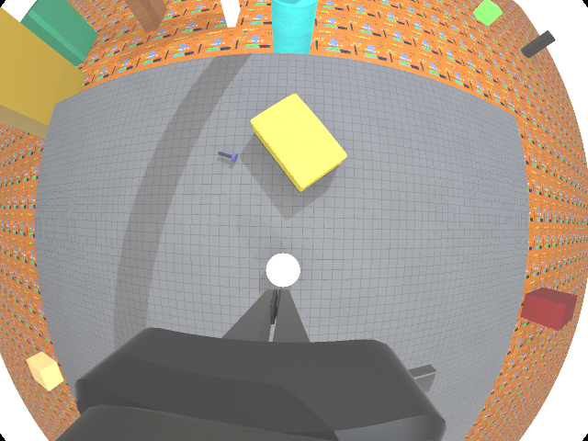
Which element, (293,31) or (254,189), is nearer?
(254,189)

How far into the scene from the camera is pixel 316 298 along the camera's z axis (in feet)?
0.927

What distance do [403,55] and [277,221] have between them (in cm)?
140.9

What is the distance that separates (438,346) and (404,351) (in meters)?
0.074

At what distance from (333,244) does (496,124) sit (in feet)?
1.430

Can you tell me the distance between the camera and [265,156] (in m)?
0.282

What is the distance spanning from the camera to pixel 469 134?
0.979 ft

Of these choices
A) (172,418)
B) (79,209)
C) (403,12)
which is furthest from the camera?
(403,12)

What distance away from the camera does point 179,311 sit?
0.899ft

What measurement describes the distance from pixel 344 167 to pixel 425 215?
14.1 cm

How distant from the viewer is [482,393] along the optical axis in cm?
29.6

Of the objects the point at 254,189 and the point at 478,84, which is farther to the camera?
the point at 478,84

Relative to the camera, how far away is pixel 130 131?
27.4 centimetres

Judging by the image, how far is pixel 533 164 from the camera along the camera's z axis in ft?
3.429

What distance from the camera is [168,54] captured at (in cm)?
93.8

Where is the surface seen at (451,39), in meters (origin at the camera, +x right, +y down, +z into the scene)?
(1.208, -1.384, 1.028)

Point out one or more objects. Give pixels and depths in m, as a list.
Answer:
- ball (283, 269): 0.242 m
- sponge (298, 141): 0.244 m
- bolt (231, 156): 0.273 m

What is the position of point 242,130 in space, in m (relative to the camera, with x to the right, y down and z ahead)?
(-0.070, -0.122, 0.282)
